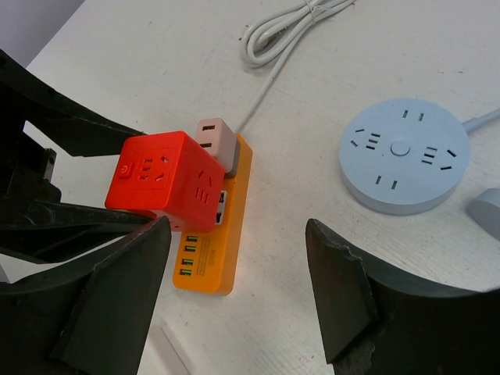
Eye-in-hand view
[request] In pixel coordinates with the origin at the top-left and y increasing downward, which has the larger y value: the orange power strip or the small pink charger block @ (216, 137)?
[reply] the orange power strip
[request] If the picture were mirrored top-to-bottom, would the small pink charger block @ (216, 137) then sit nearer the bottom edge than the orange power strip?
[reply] yes
